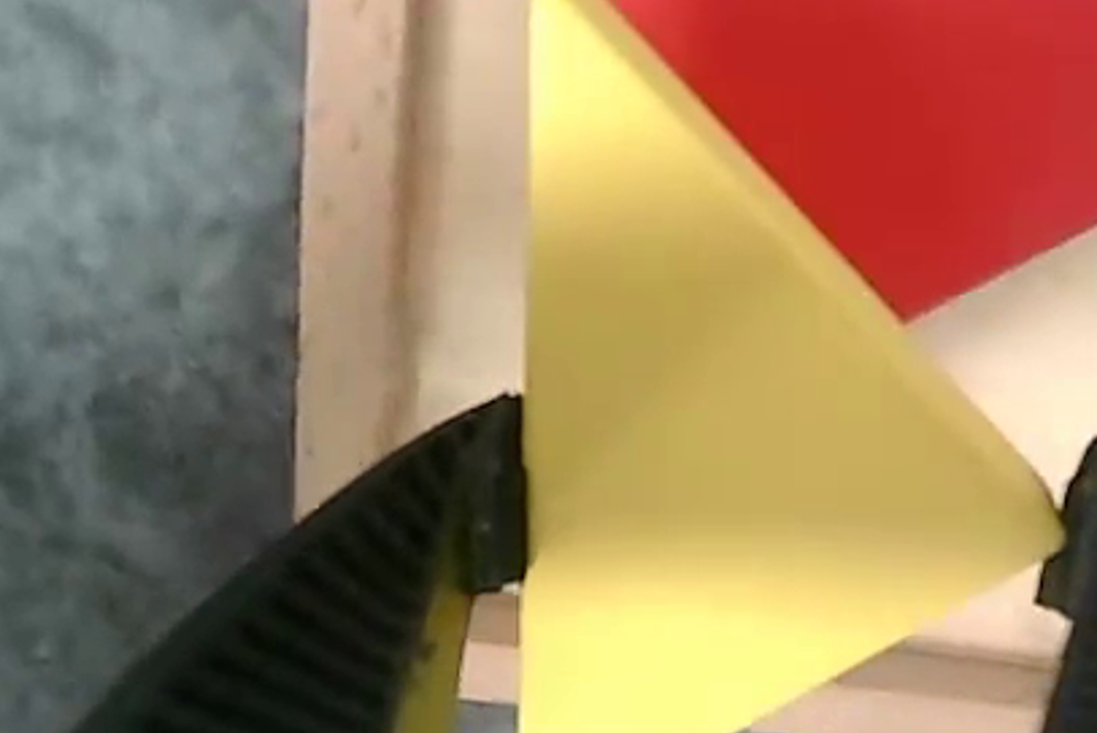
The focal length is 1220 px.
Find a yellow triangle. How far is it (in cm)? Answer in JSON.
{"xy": [768, 490], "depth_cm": 11.2}
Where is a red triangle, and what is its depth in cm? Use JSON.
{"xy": [960, 106], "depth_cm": 13.3}
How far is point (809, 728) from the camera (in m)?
0.166
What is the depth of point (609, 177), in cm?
10.0
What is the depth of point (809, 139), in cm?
13.6
